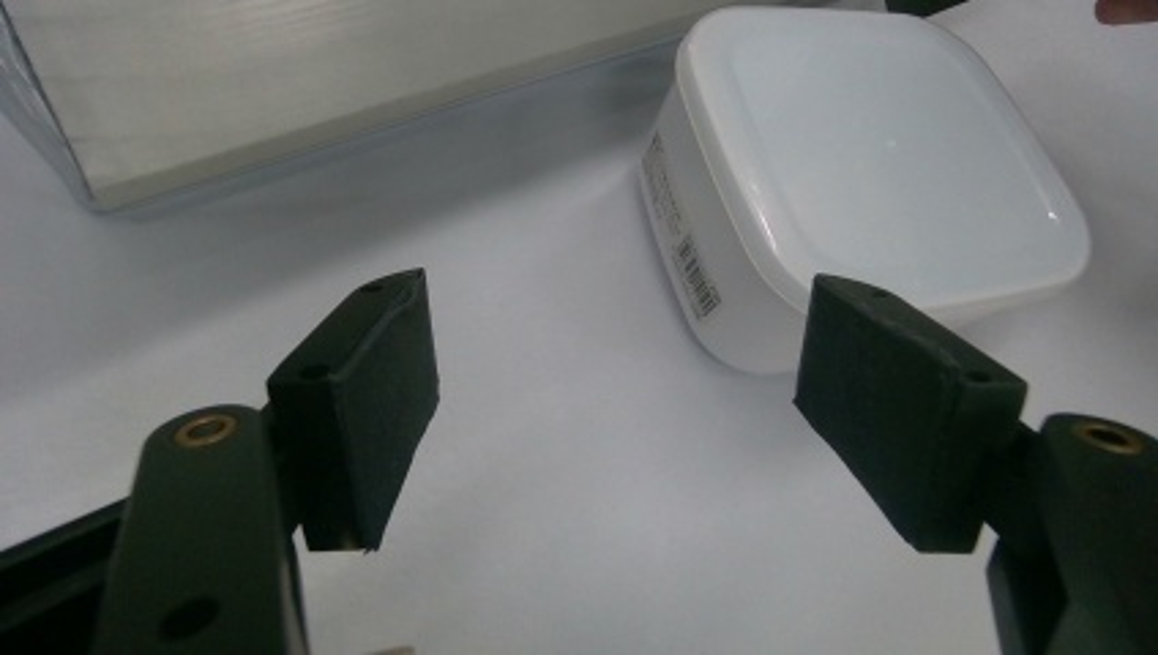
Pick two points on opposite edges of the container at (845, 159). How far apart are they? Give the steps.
Actual span ≈ 13.5 cm
Opposite edges: (652, 216), (1022, 121)
Apparent span = √((1022 − 652)² + (216 − 121)²) = 382 px
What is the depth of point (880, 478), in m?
0.086
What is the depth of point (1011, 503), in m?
0.070
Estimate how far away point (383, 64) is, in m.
0.209
